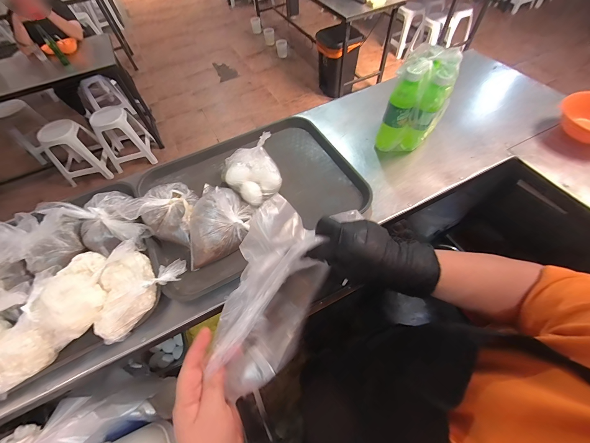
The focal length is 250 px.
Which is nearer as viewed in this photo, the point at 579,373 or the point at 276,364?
the point at 579,373

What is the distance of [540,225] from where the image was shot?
32.49 inches

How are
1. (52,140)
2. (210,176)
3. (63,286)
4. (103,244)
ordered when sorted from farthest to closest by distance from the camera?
1. (52,140)
2. (210,176)
3. (103,244)
4. (63,286)

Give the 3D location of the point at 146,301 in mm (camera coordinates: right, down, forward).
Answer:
(-238, 128, 400)

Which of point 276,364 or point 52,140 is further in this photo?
point 52,140

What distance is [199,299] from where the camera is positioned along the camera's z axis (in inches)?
17.76

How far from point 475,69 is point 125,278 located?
3.867 feet

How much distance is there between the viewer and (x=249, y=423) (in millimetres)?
1061

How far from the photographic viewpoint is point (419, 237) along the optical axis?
2.989 ft

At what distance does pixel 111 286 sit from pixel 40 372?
0.533ft

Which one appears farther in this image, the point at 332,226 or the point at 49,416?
the point at 49,416

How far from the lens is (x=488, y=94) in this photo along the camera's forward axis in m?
0.87

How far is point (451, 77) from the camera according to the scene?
46.6 centimetres

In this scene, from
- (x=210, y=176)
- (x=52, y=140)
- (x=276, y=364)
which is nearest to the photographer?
(x=276, y=364)

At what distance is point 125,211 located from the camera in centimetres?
44.6

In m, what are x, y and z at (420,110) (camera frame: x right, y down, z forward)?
(0.260, -0.228, 0.517)

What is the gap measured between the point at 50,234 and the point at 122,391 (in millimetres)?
396

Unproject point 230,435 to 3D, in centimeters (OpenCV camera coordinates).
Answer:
(-6.9, 22.6, 26.5)

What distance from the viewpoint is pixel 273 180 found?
0.52 meters

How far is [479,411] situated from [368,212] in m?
0.36

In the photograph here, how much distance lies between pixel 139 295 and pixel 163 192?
0.21m

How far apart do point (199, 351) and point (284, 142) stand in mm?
512

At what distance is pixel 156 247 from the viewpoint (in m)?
0.50
